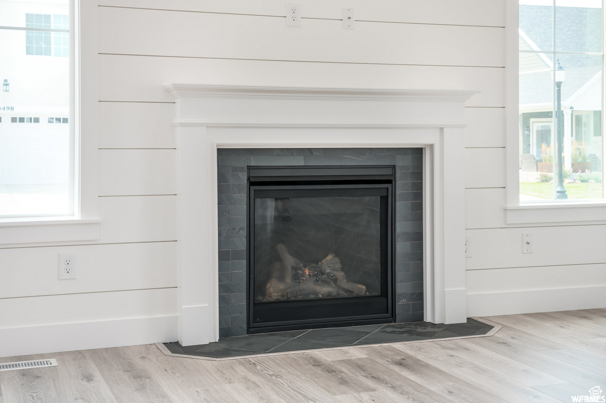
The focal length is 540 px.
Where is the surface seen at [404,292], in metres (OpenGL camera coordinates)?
(0.58, -0.52, -3.08)

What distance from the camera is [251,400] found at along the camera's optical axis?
2.01 metres

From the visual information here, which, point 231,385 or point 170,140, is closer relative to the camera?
point 231,385

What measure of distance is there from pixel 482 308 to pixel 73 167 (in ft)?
7.84

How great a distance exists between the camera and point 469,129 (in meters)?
3.13

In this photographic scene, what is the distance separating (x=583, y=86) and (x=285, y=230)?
6.83ft

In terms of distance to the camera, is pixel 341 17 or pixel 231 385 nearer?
pixel 231 385

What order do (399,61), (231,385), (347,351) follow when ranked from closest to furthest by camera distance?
(231,385), (347,351), (399,61)

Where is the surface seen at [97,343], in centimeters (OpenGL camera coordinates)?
(-101, -70, -265)

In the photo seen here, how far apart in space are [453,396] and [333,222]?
4.08 feet

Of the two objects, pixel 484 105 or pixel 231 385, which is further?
pixel 484 105

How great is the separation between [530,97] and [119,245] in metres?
2.50

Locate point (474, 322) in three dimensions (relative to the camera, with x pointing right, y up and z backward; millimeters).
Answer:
(969, -684, -3059)

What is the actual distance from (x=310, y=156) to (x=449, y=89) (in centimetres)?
87

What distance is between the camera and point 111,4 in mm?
2617

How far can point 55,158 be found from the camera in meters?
2.66

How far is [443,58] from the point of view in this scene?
3.08 meters

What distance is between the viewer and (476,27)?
3125 mm

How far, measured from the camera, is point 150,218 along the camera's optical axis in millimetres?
2719

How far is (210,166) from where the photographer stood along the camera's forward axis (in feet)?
8.91

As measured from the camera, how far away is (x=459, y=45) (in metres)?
3.10

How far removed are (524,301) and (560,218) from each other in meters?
0.55

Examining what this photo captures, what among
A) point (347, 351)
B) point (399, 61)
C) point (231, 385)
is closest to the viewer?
point (231, 385)
